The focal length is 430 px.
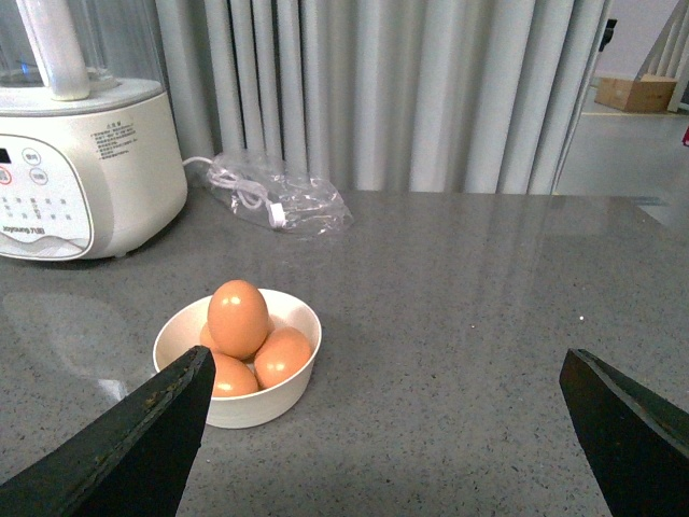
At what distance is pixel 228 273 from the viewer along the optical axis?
18.82 inches

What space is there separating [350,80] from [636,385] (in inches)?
25.32

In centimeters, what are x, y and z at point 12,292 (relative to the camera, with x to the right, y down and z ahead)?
(-34.4, 3.0, 43.9)

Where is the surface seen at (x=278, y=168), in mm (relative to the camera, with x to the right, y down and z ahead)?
(-103, -147, 662)

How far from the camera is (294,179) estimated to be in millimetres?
606

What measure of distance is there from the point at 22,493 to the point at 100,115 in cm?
43.5

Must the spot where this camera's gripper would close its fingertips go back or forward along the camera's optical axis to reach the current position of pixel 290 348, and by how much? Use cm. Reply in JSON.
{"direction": "forward", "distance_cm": 20.5}

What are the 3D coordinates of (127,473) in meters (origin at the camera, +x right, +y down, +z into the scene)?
(-0.036, 0.035, 0.070)

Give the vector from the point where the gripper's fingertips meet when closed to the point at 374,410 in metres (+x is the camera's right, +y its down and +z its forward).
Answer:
(0.013, 0.084, 0.210)

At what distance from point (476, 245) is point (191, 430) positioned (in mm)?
500

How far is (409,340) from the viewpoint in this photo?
380 millimetres

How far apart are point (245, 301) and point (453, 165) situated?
52.1 centimetres

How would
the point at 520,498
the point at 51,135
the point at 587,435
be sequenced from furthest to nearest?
the point at 51,135, the point at 520,498, the point at 587,435

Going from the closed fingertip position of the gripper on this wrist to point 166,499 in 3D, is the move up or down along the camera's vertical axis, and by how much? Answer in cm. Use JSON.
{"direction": "down", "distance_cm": 2.3}

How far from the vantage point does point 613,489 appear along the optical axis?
84mm

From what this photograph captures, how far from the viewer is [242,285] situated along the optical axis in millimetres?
306

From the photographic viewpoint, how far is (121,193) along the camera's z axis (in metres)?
0.445

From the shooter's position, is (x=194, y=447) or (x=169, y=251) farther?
(x=169, y=251)

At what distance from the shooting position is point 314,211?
0.567m

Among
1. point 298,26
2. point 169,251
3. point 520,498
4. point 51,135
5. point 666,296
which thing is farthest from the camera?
point 298,26

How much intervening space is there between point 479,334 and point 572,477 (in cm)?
14.3

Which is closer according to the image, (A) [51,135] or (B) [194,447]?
(B) [194,447]

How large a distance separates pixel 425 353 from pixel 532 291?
163 millimetres

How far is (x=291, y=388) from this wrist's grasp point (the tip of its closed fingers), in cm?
20.0

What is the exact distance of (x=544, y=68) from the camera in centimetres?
59.0

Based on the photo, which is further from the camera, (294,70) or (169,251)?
(294,70)

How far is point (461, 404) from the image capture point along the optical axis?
12.47 inches
